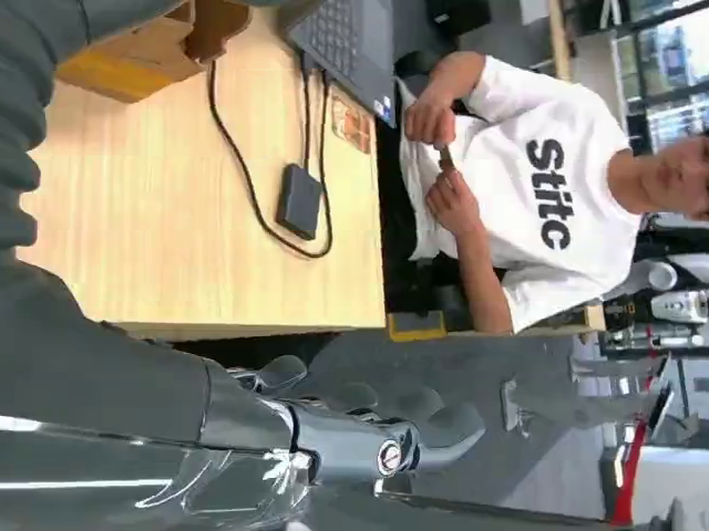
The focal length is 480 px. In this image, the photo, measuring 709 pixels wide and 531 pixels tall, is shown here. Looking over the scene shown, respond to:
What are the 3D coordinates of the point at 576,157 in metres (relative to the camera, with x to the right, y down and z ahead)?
(0.450, -0.219, 0.963)

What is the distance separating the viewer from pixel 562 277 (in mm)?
987

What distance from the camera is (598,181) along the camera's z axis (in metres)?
0.958

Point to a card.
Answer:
(445, 158)

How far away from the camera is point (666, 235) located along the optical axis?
1.758m

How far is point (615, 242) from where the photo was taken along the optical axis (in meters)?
0.975

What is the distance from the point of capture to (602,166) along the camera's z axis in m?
0.958

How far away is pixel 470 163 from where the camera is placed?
0.963 meters

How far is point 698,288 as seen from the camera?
5.290 ft

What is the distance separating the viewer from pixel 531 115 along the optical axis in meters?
0.967

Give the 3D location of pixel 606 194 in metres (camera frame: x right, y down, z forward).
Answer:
(0.510, -0.145, 0.959)
